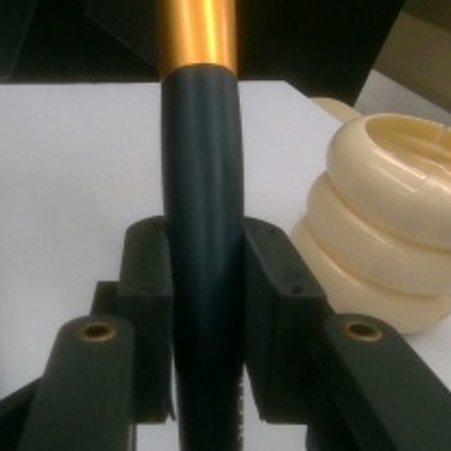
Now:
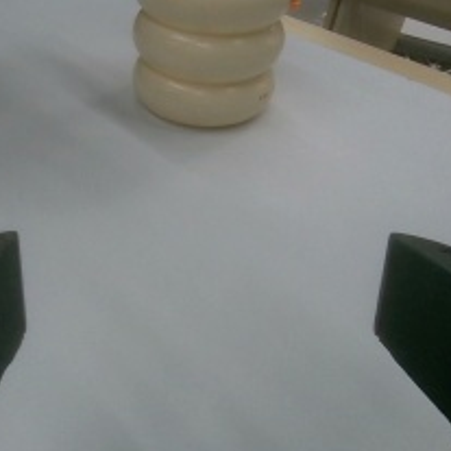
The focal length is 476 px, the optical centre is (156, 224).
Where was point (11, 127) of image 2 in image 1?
hidden
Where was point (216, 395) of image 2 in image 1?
out of view
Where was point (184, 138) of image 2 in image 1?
hidden
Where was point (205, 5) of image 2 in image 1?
[415, 211]
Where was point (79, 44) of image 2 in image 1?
hidden
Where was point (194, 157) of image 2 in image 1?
hidden
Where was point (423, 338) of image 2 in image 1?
on the gripper
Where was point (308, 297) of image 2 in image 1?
out of view
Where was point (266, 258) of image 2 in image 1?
out of view
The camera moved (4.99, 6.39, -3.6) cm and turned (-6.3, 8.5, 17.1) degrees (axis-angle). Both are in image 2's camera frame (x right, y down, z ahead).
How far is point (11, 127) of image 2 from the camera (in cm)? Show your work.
Match in image 1: hidden, so can't triangulate
Depth ≈ 32.2 cm
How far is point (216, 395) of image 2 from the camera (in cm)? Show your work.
Match in image 1: out of view, so can't triangulate
Depth ≈ 18.9 cm
